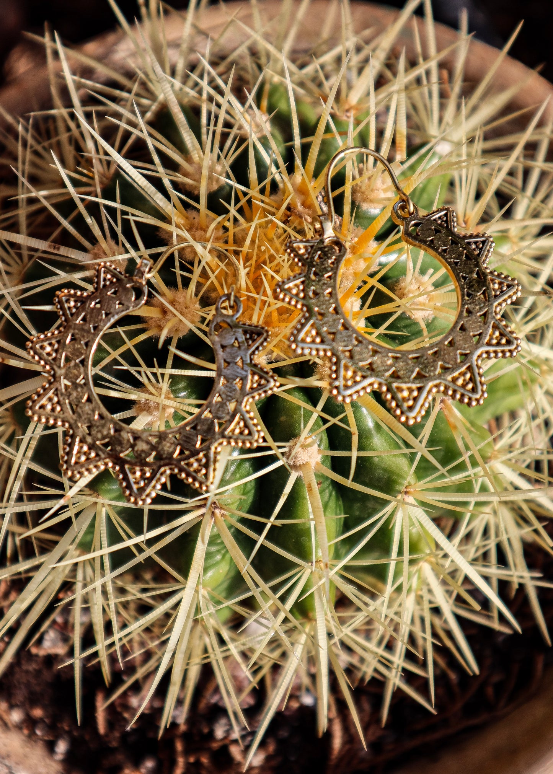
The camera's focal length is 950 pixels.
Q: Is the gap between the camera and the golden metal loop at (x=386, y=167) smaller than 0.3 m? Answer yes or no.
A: Yes.
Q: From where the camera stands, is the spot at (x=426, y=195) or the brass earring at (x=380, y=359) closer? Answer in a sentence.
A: Between the spot at (x=426, y=195) and the brass earring at (x=380, y=359), the one that comes first in depth is the brass earring at (x=380, y=359).
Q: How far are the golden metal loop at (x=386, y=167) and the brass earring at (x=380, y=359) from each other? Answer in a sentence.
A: Between the golden metal loop at (x=386, y=167) and the brass earring at (x=380, y=359), the distance is 0.032 m.
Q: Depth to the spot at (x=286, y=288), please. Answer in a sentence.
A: Looking through the camera, the spot at (x=286, y=288) is about 0.148 m away.
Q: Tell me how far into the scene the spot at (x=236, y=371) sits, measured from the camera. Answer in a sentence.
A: From where the picture was taken, the spot at (x=236, y=371) is about 0.148 m away.
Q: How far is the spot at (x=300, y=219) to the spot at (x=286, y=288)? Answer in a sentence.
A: The distance separating the spot at (x=300, y=219) and the spot at (x=286, y=288) is roughly 0.017 m.
